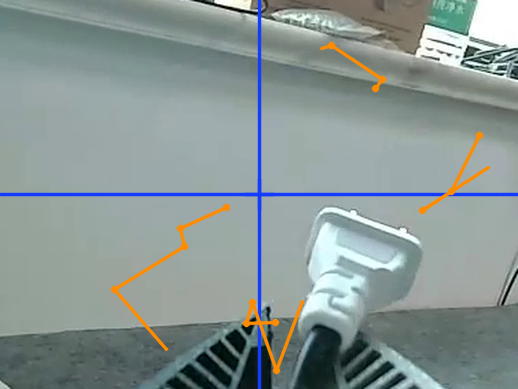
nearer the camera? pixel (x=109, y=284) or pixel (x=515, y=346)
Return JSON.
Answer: {"result": "pixel (x=109, y=284)"}
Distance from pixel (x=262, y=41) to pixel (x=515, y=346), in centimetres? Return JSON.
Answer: {"result_cm": 43.7}
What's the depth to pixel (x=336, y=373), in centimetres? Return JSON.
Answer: {"result_cm": 10.4}
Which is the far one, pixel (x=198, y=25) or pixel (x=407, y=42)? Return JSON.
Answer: {"result": "pixel (x=407, y=42)"}
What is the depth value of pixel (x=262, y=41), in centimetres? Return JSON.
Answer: {"result_cm": 44.7}
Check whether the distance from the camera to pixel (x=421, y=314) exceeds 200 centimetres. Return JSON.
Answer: {"result": false}
